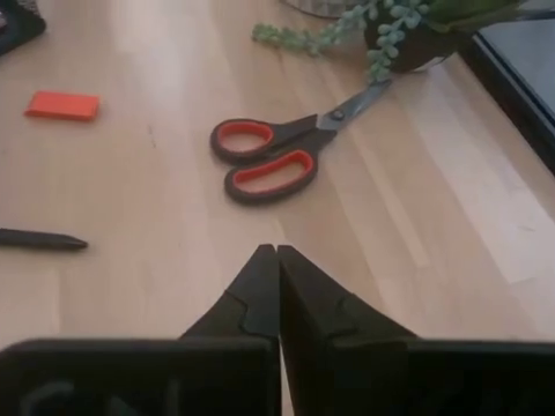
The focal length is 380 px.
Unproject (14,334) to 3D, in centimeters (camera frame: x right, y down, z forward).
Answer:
(-14.0, 6.8, 18.5)

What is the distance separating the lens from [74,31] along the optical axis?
309mm

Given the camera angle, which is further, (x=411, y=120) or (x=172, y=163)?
(x=411, y=120)

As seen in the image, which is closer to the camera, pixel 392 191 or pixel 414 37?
pixel 392 191

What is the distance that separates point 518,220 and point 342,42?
0.724 ft

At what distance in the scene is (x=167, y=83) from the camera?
299 millimetres

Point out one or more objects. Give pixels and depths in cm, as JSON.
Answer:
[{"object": "scissors", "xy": [275, 156], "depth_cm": 27.4}]

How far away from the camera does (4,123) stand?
0.248 m

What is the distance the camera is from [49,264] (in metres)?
0.207

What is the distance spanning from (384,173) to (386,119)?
6.0 centimetres

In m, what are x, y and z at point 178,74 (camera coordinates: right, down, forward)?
(-0.084, -0.113, 0.307)

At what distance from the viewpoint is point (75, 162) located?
0.245 metres

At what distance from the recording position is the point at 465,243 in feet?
0.920

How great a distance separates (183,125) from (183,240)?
0.320 feet

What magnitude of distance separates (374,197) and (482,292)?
0.095m

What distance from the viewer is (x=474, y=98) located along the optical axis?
14.50 inches

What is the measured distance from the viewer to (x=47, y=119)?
10.16 inches

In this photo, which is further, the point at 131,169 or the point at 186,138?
the point at 186,138
